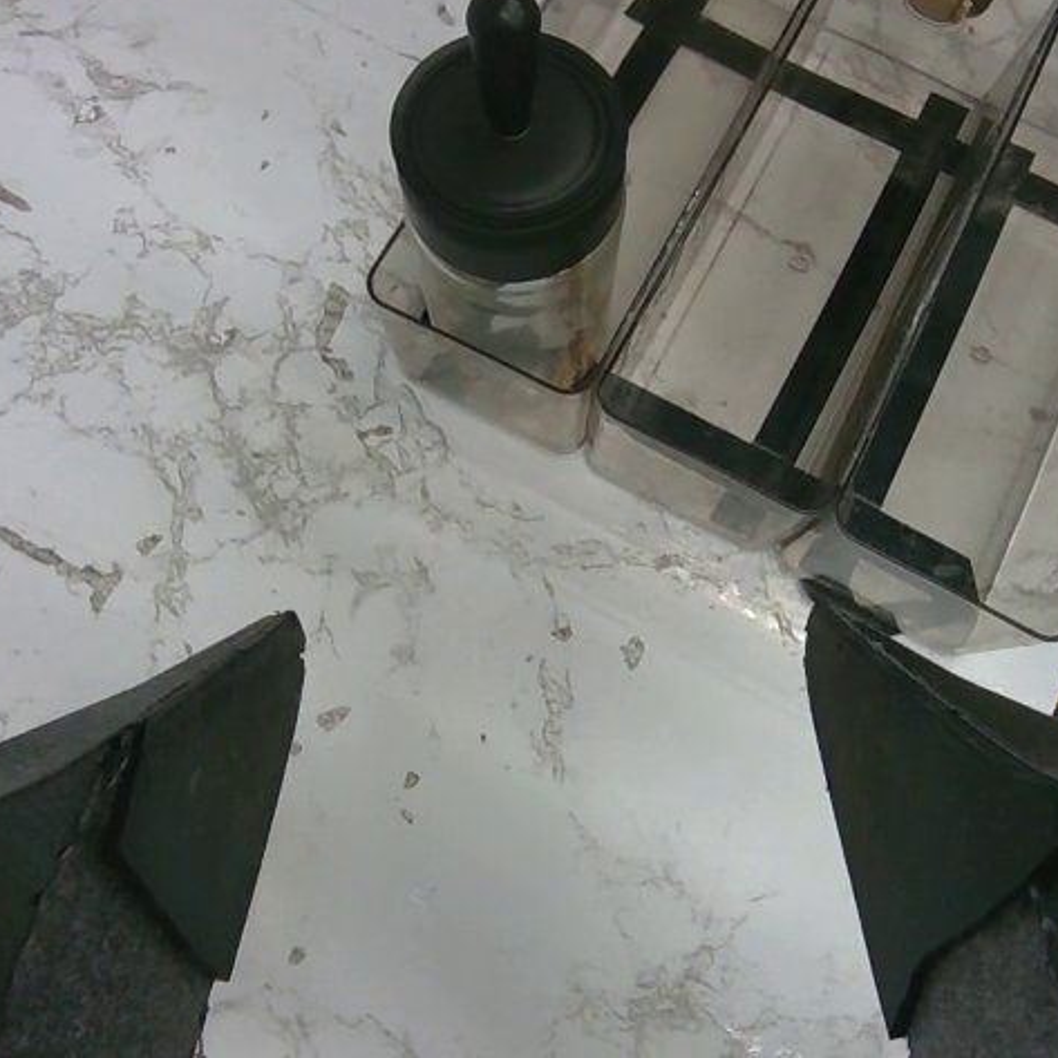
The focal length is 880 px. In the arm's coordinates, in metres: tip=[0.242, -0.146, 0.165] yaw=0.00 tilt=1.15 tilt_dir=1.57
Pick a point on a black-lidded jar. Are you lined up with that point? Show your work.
Black-lidded jar: at (511, 124)
Going straight down, the gripper lands at: (558, 700)
Gap right in the picture ≈ -0.010 m
Gap up in the picture ≈ 0.131 m
Picture right, in the arm's axes = (cos(yaw), sin(yaw)) = (cos(0.00), sin(0.00)) = (1.000, 0.000)
Picture up, in the arm's axes = (-sin(yaw), cos(yaw)) = (0.000, 1.000)
Move = gap right * picture right + gap up * picture up = -0.010 * (1.000, 0.000) + 0.131 * (0.000, 1.000) = (-0.010, 0.131) m
Target = tip + move = (0.242, -0.146) + (-0.010, 0.131) = (0.232, -0.015) m
Distance to move = sqrt((-0.010)^2 + 0.131^2) = 0.131 m
Lined up (within 0.02 m)? 0.131 >= 0.02, so no
